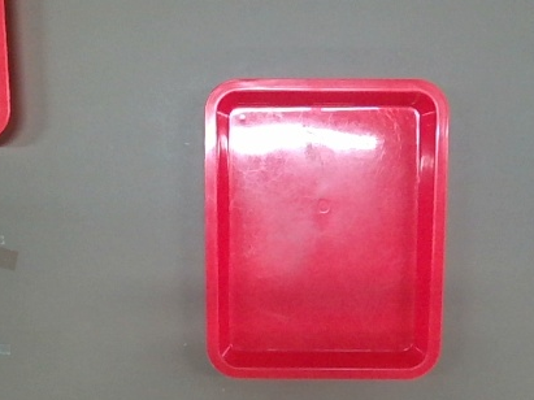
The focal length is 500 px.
### Do you know how wide the plain red tray at (325, 170) is? (in mm) Roughly is fine.
Roughly 259 millimetres.

